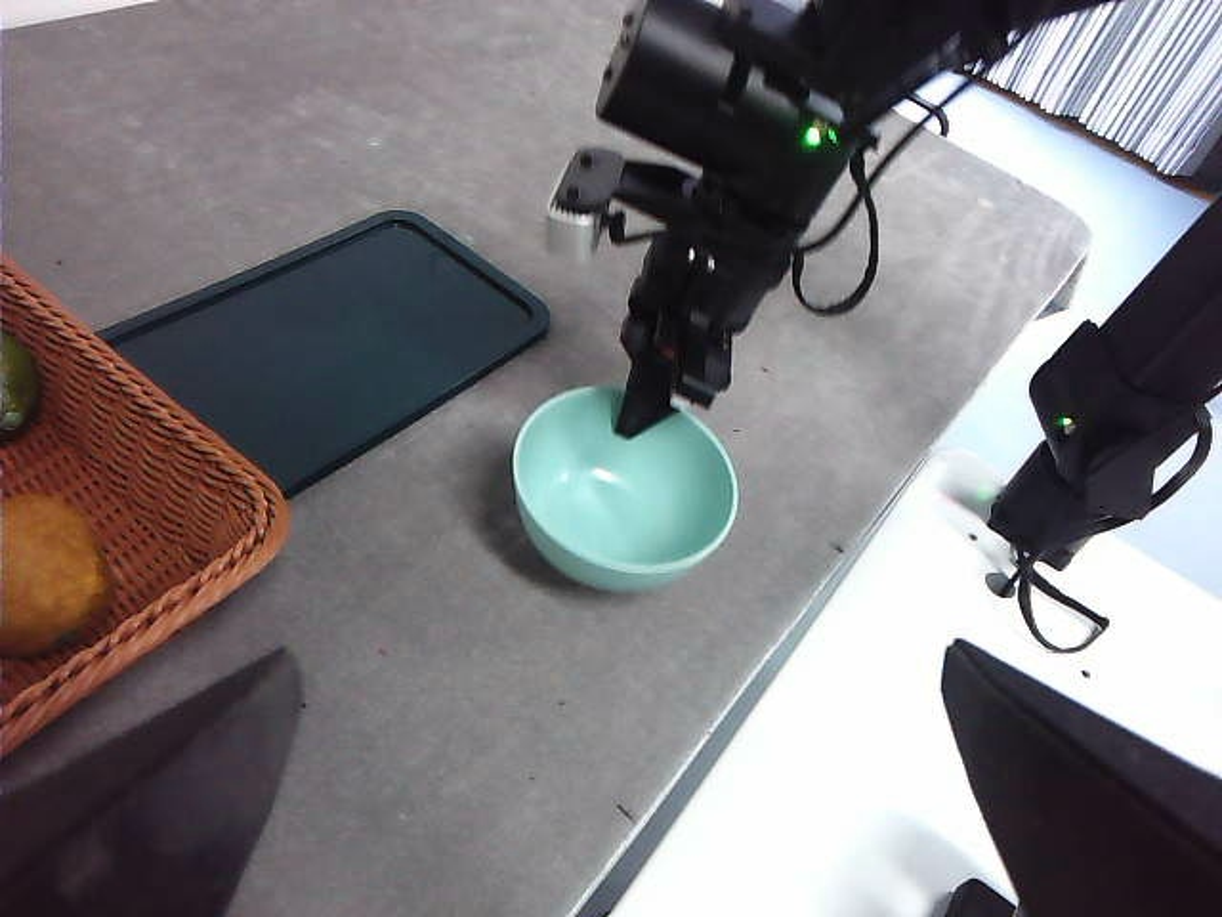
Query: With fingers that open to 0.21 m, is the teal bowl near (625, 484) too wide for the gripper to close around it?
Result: No
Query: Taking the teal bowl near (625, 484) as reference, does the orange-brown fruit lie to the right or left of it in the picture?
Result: Left
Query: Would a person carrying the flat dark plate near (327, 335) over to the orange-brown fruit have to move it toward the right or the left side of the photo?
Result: Left
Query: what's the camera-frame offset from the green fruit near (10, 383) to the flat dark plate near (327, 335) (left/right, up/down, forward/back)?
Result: Right by 0.107 m; up by 0.043 m; forward by 0.136 m
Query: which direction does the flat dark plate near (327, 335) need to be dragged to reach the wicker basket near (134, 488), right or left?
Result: Left
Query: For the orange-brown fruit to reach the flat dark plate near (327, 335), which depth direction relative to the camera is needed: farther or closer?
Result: Farther
